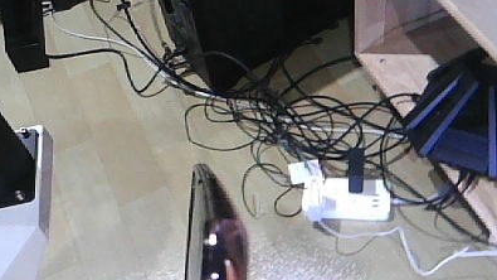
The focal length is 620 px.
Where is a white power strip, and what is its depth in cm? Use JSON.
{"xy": [326, 198], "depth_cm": 132.4}
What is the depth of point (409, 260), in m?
1.256
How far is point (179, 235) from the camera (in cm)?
139.0
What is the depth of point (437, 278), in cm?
122.4
